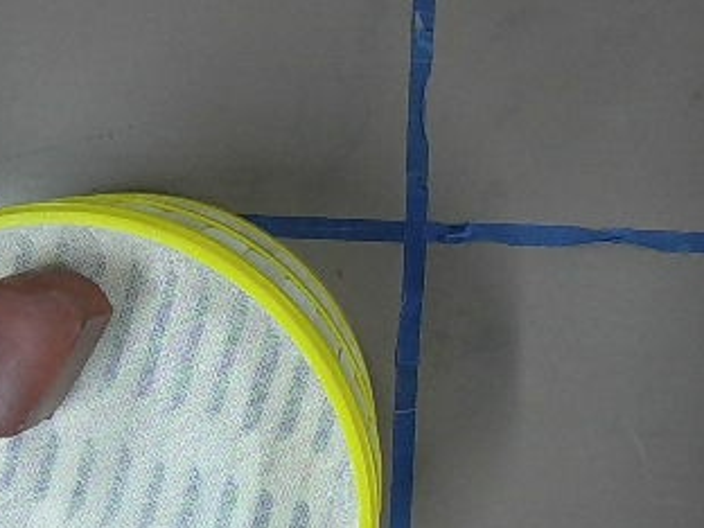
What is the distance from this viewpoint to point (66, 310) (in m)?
0.38

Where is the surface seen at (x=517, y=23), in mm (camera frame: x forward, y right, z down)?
(469, 74, -107)

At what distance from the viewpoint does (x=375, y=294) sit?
48.2 cm

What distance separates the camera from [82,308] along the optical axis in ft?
1.26

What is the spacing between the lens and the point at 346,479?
399 mm

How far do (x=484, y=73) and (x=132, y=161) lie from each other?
0.536 ft

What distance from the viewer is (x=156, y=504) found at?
40.7 centimetres

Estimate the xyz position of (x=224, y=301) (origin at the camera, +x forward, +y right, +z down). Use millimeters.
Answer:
(394, -48, 14)

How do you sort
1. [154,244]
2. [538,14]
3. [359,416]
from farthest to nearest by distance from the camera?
[538,14] → [154,244] → [359,416]

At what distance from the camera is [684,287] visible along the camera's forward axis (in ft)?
1.57

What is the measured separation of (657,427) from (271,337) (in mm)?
201

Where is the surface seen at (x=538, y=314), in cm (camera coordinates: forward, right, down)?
(48.2, 8.6, 2.3)

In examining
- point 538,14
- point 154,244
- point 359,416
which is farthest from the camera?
point 538,14

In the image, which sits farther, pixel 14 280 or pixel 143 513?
pixel 143 513

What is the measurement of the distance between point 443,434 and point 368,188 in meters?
0.12

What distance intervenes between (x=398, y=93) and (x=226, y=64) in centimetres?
7.8

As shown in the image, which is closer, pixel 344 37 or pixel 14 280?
pixel 14 280

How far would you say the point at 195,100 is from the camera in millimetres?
474

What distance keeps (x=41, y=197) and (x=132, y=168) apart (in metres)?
0.04

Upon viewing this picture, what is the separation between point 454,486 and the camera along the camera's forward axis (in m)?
0.49

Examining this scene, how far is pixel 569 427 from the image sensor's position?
0.49m

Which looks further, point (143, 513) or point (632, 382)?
point (632, 382)

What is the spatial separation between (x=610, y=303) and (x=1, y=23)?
0.30 m
